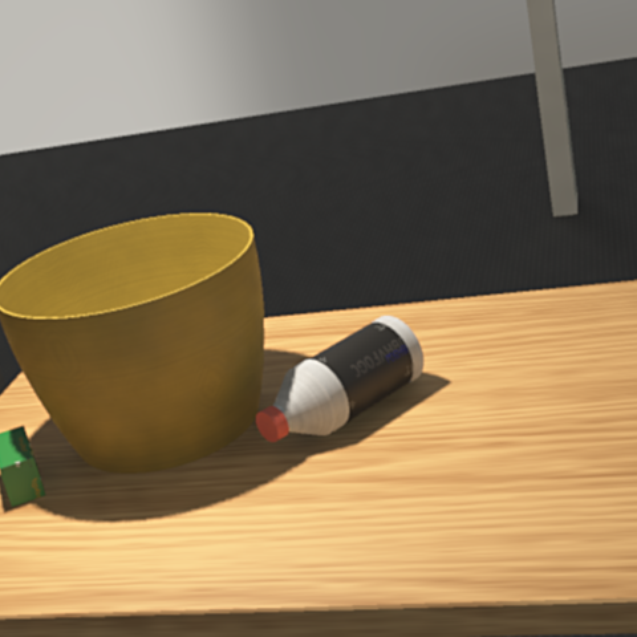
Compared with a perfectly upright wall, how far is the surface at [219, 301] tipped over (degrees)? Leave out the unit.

3

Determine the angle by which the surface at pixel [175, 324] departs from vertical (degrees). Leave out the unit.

4

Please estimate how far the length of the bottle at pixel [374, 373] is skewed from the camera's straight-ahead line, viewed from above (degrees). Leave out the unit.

52

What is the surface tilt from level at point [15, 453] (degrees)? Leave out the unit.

0

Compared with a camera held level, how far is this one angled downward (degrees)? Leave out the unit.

23

